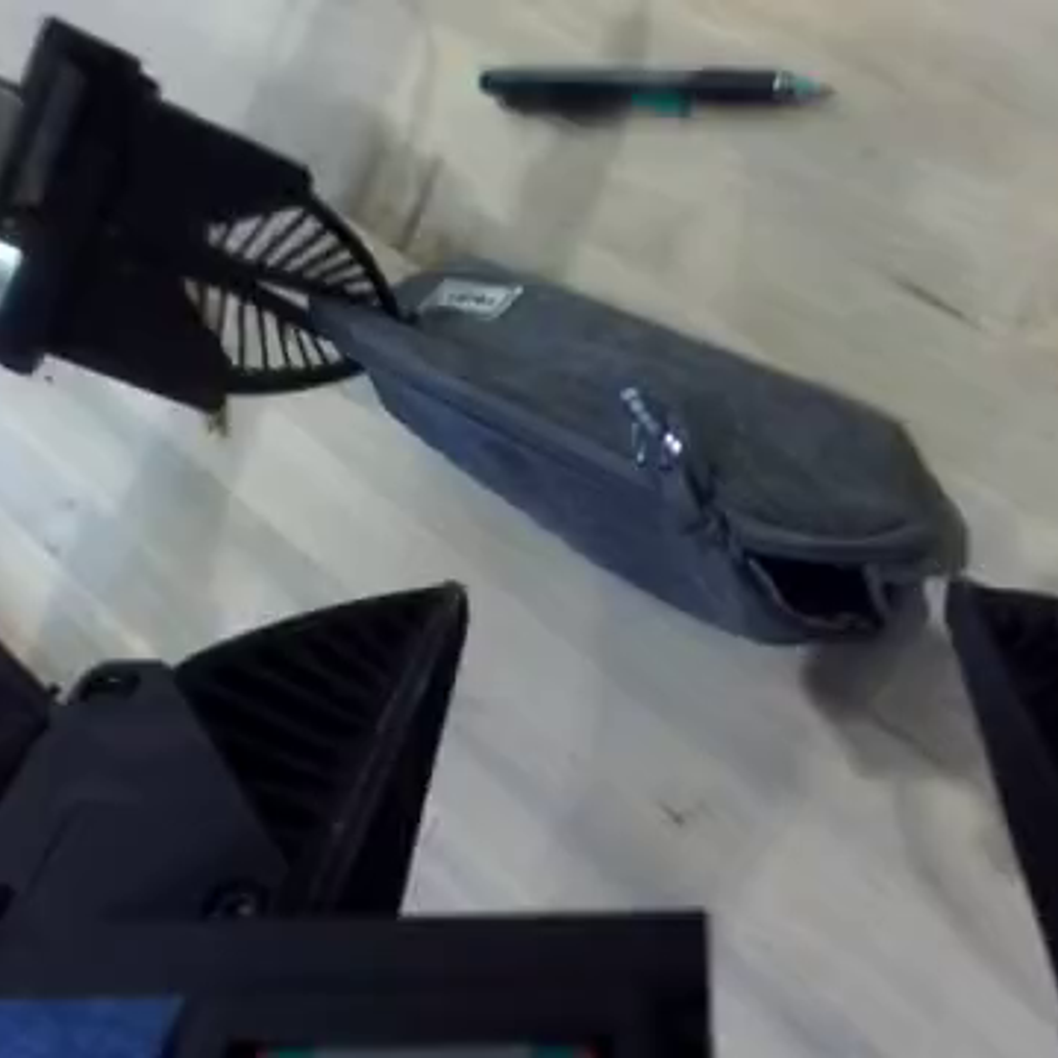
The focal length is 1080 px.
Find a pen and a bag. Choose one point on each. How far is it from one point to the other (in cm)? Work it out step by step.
Pen: pixel (545, 89), depth ≈ 42.3 cm
Bag: pixel (715, 474), depth ≈ 30.7 cm
Offset in the image plane ≈ 16.9 cm
Depth offset = 42.3 - 30.7 = 11.6 cm
Total distance = √(offset in the image plane² + depth offset²) = √(16.9² + 11.6²) = 20.5 cm
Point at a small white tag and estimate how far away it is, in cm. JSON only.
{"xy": [459, 295], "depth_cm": 38.6}
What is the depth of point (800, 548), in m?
0.303
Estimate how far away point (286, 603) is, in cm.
48.2
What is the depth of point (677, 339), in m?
0.376
